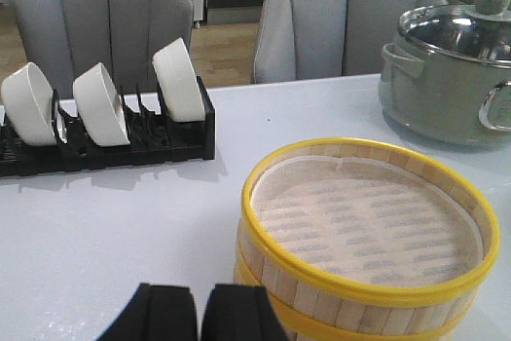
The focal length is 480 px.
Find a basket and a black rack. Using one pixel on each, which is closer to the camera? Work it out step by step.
Basket: at (369, 243), depth ~ 43.9 cm
Black rack: at (162, 140), depth ~ 71.1 cm
Depths: 43.9 < 71.1
Closer to the camera: basket
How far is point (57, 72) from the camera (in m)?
1.43
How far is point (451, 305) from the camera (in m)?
0.36
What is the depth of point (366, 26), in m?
1.06
